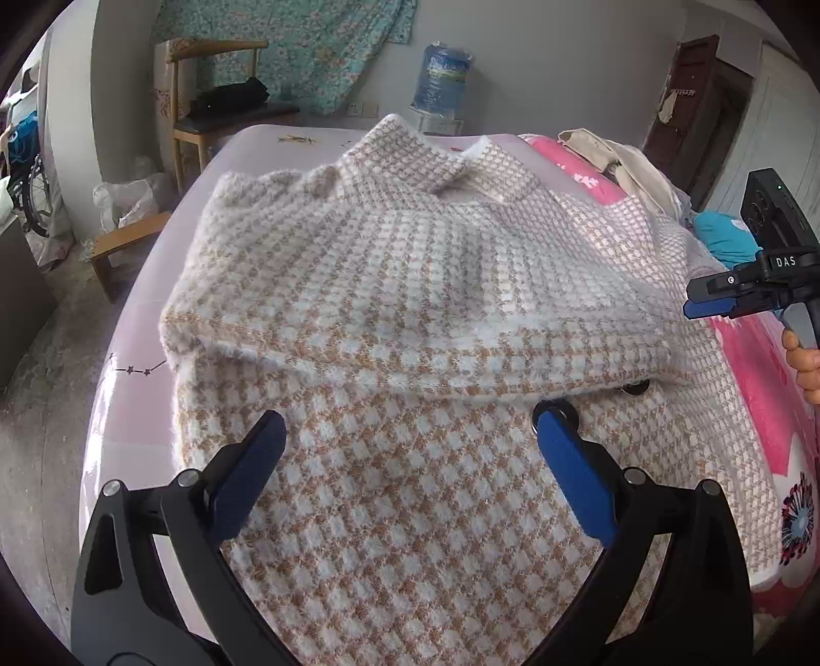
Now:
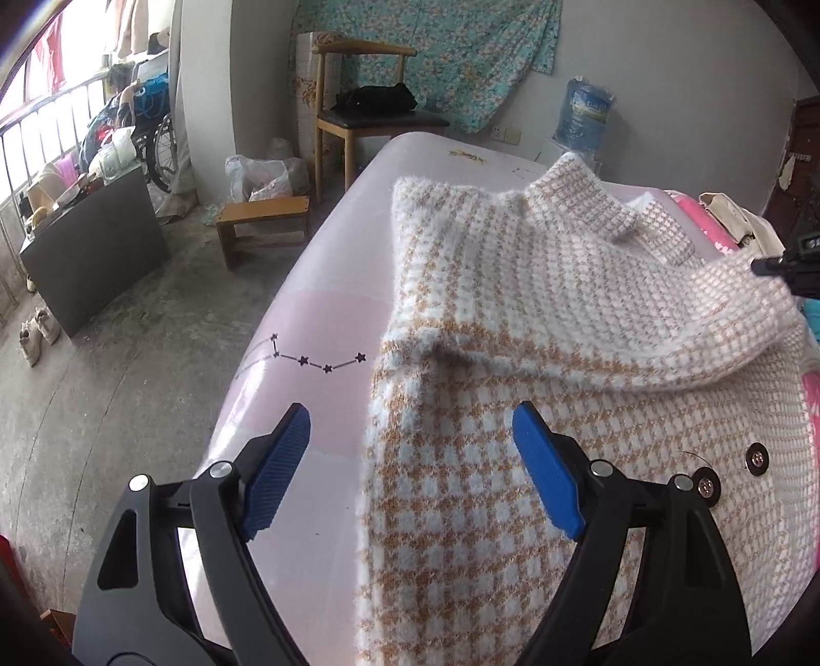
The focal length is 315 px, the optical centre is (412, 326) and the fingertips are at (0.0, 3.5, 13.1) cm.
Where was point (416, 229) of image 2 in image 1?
[204, 230]
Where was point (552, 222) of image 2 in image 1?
[362, 183]
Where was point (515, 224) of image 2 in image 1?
[315, 196]
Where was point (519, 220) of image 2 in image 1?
[321, 190]
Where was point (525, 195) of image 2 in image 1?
[336, 166]
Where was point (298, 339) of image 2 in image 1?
[128, 351]
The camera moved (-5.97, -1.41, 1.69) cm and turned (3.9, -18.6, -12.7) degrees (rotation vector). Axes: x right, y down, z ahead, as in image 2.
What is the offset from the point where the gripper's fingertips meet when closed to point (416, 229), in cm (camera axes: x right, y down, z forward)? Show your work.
Match in image 1: (204, 230)
Lens distortion: too large to triangulate
Estimated depth ≈ 20.7 cm
Right of the camera ≈ 0.3 cm
Down from the camera ≈ -6.6 cm
From the fingertips = (right, down, depth) − fingertips = (0.3, -6.6, 20.7) − (0.0, 3.5, 13.1) = (0.3, -10.1, 7.6) cm
Between the fingers? no
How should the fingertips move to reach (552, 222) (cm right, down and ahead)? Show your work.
Match in image 1: (362, 183)
Lens distortion: too large to triangulate
Estimated depth ≈ 26.5 cm
Right of the camera ≈ 13.2 cm
Down from the camera ≈ -9.9 cm
From the fingertips = (right, down, depth) − fingertips = (13.2, -9.9, 26.5) − (0.0, 3.5, 13.1) = (13.2, -13.4, 13.4) cm
Between the fingers? no
